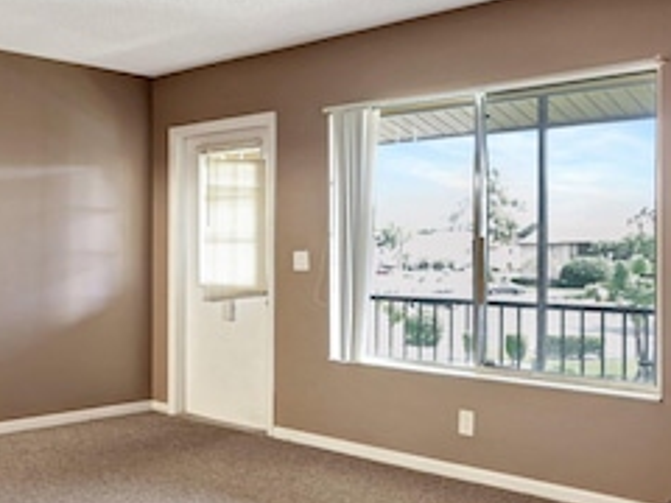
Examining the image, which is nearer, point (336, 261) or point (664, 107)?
point (664, 107)

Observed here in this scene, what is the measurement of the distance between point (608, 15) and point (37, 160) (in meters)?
3.44

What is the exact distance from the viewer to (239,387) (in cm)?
580

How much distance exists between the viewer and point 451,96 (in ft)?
15.7

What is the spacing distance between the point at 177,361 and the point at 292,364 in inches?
41.6

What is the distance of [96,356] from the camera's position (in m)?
5.87

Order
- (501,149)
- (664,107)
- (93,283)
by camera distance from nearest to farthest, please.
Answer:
(664,107), (501,149), (93,283)

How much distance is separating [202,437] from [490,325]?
1.91m

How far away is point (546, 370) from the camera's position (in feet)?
15.1

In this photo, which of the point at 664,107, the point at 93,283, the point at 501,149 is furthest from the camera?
the point at 93,283

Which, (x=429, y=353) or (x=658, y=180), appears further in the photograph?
(x=429, y=353)

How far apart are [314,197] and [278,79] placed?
81 centimetres

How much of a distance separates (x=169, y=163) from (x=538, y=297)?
262cm

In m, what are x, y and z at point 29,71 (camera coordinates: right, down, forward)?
(-2.00, -1.18, 5.50)

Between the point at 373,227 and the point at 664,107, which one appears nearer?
the point at 664,107

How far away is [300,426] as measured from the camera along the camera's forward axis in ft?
17.6

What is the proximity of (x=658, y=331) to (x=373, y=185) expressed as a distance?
67.4 inches

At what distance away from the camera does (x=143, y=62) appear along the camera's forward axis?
5.83 m

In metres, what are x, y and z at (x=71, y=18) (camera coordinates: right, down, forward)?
(-1.44, -1.27, 4.61)

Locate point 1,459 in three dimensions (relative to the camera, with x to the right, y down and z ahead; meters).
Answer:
(-1.87, 1.16, 4.65)

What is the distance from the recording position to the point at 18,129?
542 centimetres

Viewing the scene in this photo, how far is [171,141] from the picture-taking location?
6117 millimetres

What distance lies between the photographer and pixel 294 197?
5433 millimetres
